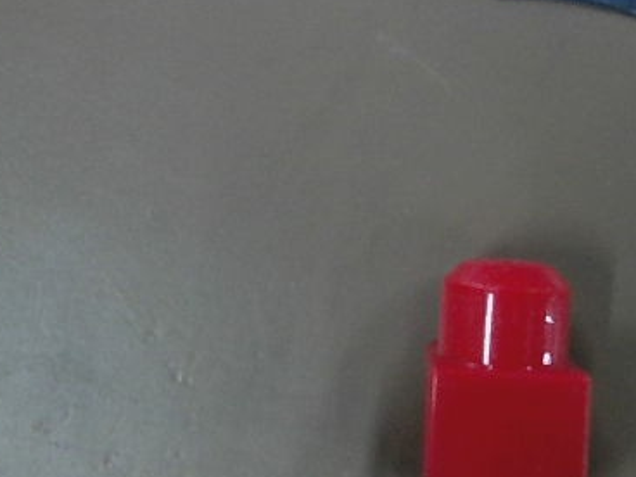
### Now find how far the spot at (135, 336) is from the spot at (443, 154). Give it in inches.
The 3D distance between the spot at (443, 154) and the spot at (135, 336) comes to 3.2 in.

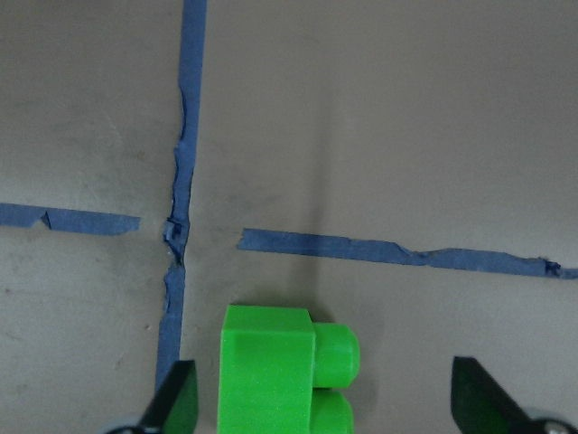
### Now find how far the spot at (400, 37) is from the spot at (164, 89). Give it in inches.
The 3D distance between the spot at (164, 89) and the spot at (400, 37) comes to 4.2 in.

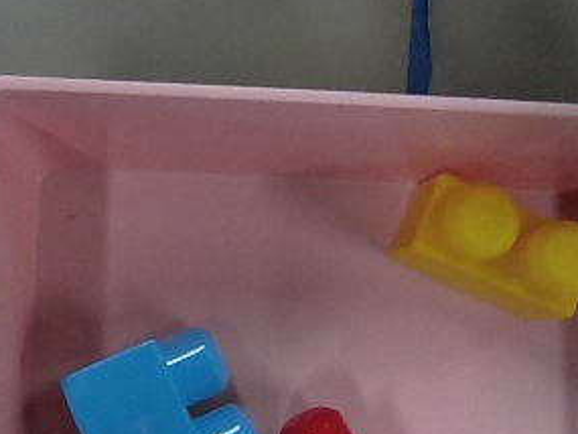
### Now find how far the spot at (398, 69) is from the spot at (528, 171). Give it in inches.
The 3D distance between the spot at (528, 171) and the spot at (398, 69) comes to 2.7 in.

